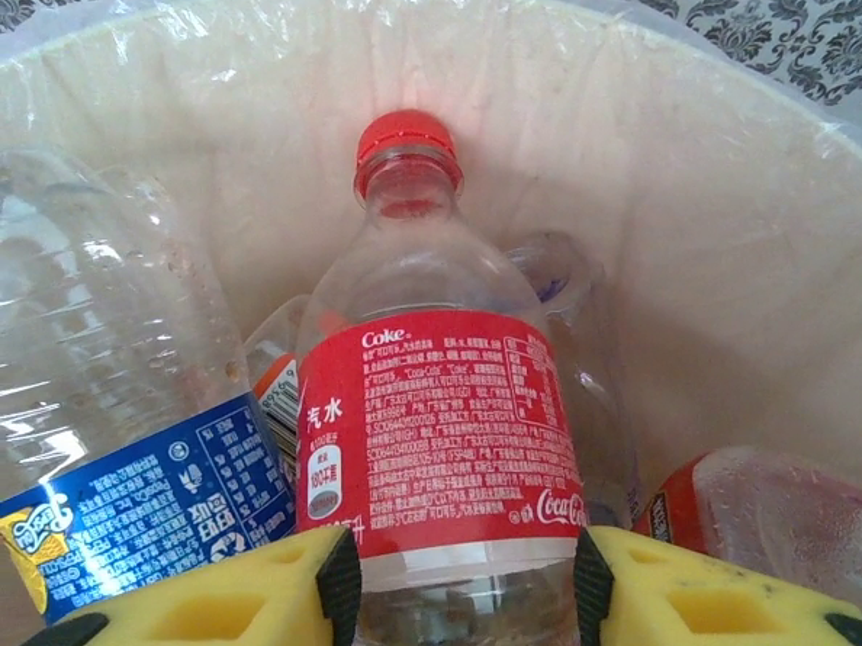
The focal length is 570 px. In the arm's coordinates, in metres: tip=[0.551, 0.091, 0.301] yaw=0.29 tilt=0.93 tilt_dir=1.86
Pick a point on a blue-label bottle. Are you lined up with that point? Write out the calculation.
Blue-label bottle: pixel (147, 507)
Where the gripper would land if lowered vertically: (468, 554)
Error right in the image ≈ -0.062 m
Error up in the image ≈ 0.010 m
Image right, in the arm's axes = (cos(yaw), sin(yaw)) = (cos(0.29), sin(0.29)) = (0.958, 0.286)
Image up, in the arm's axes = (-sin(yaw), cos(yaw)) = (-0.286, 0.958)
Move = error right * image right + error up * image up = -0.062 * (0.958, 0.286) + 0.010 * (-0.286, 0.958) = (-0.062, -0.008) m
Target = tip + move = (0.551, 0.091) + (-0.062, -0.008) = (0.489, 0.083) m
Distance to move = sqrt((-0.062)^2 + (-0.008)^2) = 0.063 m
Lined up (within 0.02 m)? 0.063 >= 0.02, so no
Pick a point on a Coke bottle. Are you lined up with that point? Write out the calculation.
Coke bottle: pixel (436, 420)
Where the gripper would land if lowered vertically: (468, 554)
Error right in the image ≈ -0.006 m
Error up in the image ≈ 0.023 m
Image right, in the arm's axes = (cos(yaw), sin(yaw)) = (cos(0.29), sin(0.29)) = (0.958, 0.286)
Image up, in the arm's axes = (-sin(yaw), cos(yaw)) = (-0.286, 0.958)
Move = error right * image right + error up * image up = -0.006 * (0.958, 0.286) + 0.023 * (-0.286, 0.958) = (-0.012, 0.020) m
Target = tip + move = (0.551, 0.091) + (-0.012, 0.020) = (0.539, 0.111) m
Distance to move = sqrt((-0.012)^2 + 0.020^2) = 0.023 m
Lined up (within 0.02 m)? 0.023 >= 0.02, so no
